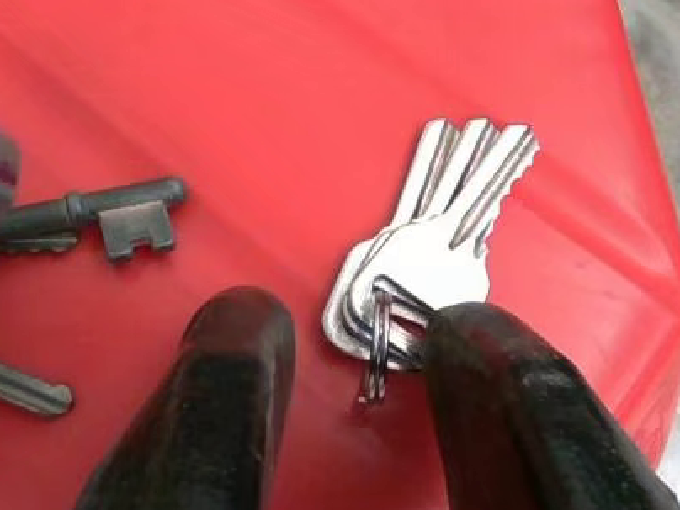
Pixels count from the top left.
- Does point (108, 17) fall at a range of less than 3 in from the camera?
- Nope.
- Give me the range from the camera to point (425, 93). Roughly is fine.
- 13 cm.
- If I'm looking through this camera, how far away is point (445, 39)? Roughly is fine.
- 14 cm.
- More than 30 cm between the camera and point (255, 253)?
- Nope.
